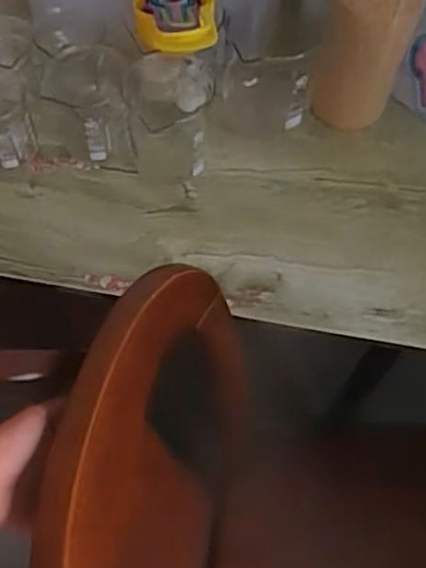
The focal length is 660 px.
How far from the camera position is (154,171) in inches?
32.08

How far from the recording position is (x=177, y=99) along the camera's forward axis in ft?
2.778

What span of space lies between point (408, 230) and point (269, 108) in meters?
0.237

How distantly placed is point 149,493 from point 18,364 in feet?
0.631

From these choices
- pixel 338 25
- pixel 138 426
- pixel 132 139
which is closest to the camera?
pixel 138 426

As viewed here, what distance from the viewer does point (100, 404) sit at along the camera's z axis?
511 millimetres

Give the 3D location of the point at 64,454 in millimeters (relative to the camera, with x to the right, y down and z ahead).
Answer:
(-112, 129, 491)

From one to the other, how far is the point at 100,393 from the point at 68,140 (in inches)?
16.99

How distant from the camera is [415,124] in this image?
2.853 feet

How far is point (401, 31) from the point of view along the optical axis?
2.386ft

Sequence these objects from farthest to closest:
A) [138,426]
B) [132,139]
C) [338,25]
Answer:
[132,139]
[338,25]
[138,426]

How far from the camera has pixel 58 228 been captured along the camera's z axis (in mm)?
771

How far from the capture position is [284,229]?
787 millimetres

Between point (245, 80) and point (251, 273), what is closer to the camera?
point (251, 273)

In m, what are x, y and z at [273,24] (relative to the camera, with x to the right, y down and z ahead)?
(0.079, -0.341, 0.864)

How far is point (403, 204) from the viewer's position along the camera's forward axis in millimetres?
818

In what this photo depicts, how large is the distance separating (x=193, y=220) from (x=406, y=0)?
32.4cm

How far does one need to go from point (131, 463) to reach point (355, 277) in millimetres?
340

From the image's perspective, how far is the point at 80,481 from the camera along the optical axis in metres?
0.490

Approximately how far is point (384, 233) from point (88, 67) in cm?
40.7

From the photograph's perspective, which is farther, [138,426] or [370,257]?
[370,257]

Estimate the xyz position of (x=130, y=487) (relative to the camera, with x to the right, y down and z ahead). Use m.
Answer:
(-0.074, 0.181, 0.586)

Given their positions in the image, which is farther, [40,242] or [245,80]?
[245,80]
